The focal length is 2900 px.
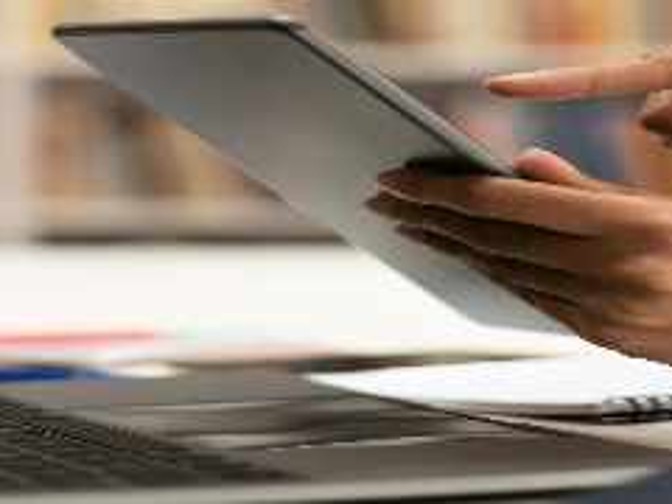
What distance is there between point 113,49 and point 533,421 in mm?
213

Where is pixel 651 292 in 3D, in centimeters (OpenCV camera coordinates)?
(11, 1, 100)

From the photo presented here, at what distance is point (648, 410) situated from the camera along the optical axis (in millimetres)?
1143

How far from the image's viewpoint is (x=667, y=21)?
3.95 metres

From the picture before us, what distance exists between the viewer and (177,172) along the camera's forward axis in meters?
4.17

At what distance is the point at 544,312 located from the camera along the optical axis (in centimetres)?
110

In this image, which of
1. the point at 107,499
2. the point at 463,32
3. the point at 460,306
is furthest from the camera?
the point at 463,32

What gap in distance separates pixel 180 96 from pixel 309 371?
0.34 metres

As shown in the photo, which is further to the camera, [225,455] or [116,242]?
[116,242]

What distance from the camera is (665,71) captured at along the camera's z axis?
1175mm

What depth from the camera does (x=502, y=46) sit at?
155 inches

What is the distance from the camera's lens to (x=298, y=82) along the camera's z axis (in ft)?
3.15

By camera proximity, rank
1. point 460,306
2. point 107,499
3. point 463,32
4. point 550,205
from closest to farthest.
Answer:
1. point 107,499
2. point 550,205
3. point 460,306
4. point 463,32

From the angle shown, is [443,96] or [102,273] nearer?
[102,273]

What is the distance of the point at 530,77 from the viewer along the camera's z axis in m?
1.13

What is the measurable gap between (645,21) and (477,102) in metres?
0.27

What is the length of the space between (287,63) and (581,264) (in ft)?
0.47

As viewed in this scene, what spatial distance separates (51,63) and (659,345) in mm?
3027

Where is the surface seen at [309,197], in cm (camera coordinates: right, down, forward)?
(-1, -2, 115)

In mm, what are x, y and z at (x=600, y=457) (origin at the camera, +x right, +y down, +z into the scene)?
(85, 66, 925)

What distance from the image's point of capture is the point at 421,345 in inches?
62.8

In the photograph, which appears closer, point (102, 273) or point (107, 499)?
point (107, 499)

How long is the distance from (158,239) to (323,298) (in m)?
2.05
